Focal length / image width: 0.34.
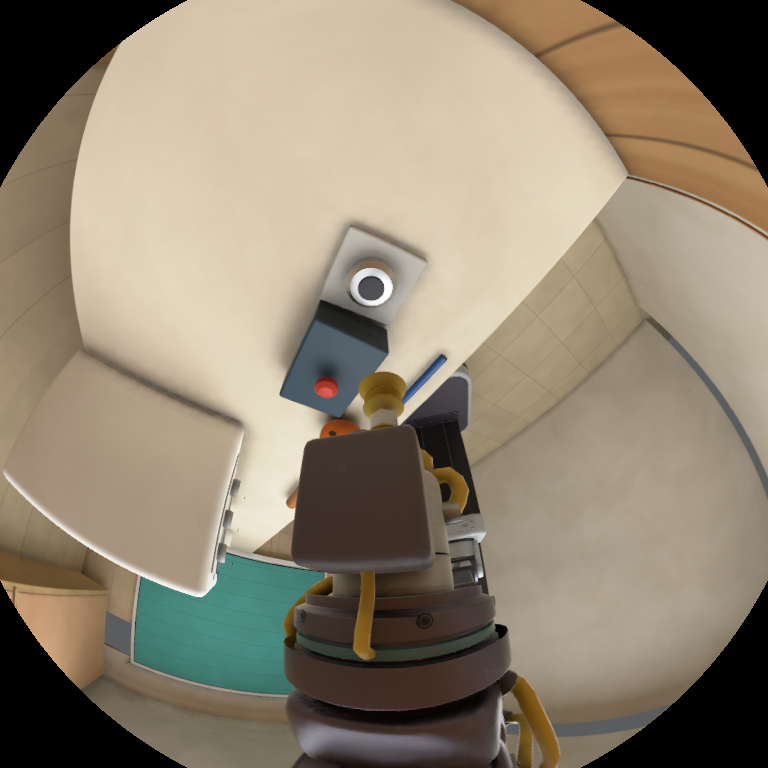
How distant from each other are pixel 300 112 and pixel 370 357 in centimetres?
27.1

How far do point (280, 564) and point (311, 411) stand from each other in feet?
7.66

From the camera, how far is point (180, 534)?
9.71 inches

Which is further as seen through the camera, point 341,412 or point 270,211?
point 341,412

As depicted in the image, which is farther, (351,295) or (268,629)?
(268,629)

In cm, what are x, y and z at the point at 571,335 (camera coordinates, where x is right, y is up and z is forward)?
(124.1, 32.1, 139.0)

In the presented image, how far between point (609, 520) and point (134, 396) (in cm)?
228.3

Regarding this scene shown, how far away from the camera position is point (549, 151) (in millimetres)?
154

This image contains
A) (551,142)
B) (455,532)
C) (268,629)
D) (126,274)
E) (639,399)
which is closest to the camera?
(551,142)

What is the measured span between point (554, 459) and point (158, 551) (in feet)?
7.44

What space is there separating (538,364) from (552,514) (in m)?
1.15

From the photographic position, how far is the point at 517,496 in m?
1.86

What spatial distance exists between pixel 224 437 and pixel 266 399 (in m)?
0.11

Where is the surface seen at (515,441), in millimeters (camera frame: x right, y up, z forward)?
(1196, -523, 2119)

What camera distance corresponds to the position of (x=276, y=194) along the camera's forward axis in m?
0.19

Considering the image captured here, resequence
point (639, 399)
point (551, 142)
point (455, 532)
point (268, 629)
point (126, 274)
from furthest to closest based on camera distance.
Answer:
point (268, 629) → point (639, 399) → point (455, 532) → point (126, 274) → point (551, 142)

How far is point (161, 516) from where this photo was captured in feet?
0.80

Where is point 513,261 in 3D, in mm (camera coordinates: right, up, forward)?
(149, 141, 251)

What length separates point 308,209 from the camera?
0.21 meters

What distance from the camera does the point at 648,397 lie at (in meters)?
1.13

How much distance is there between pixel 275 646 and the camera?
126.3 centimetres

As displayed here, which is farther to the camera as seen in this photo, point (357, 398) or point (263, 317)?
point (357, 398)

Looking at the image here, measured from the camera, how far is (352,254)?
236mm
